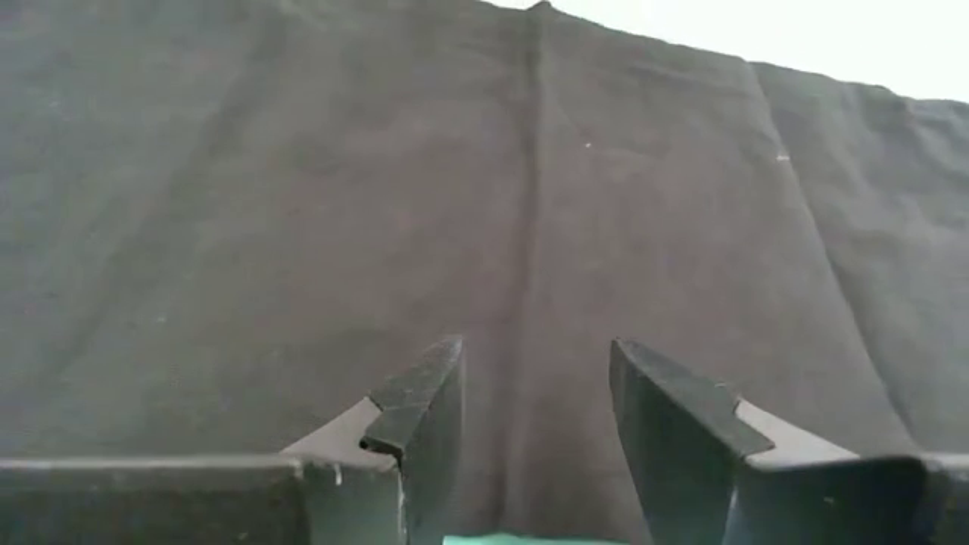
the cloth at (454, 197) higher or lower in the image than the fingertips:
higher
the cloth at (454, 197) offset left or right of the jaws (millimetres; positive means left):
23
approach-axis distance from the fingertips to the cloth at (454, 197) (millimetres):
72
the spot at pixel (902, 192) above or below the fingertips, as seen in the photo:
above
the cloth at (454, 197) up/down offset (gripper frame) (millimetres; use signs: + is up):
21
